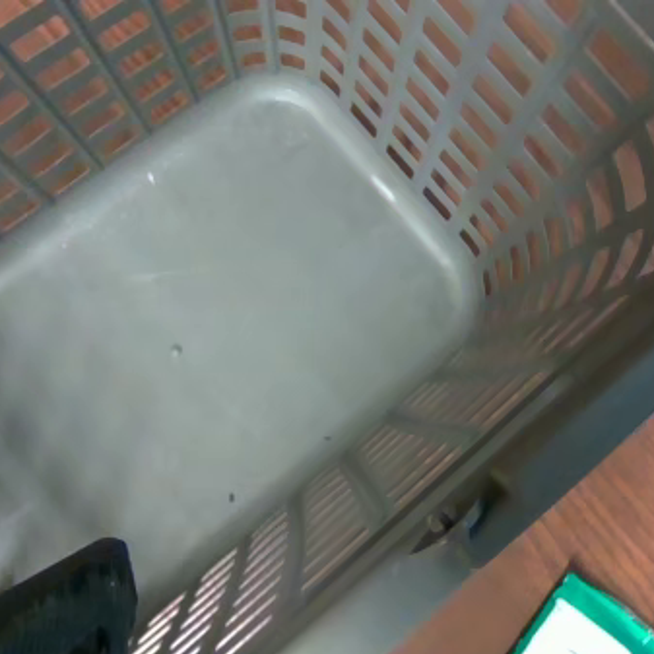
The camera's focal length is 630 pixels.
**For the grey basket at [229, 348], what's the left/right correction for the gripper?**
0.111 metres to the left

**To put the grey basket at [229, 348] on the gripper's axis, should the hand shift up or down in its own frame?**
down

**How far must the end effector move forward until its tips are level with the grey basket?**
0.289 metres

